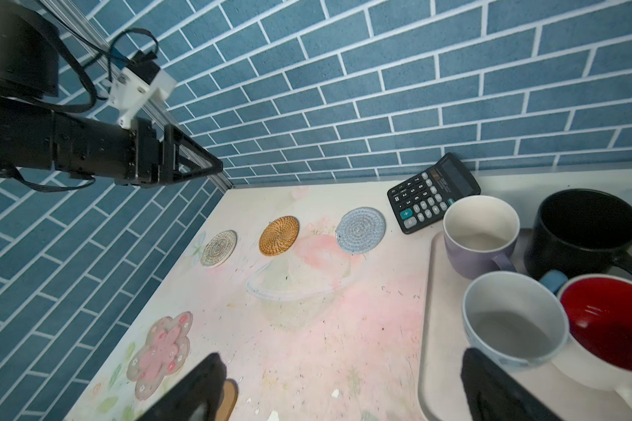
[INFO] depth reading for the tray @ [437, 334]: 13.4 inches
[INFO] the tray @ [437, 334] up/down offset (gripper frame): Down: 7.7 inches
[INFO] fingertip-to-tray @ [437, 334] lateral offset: Right: 5.5 inches
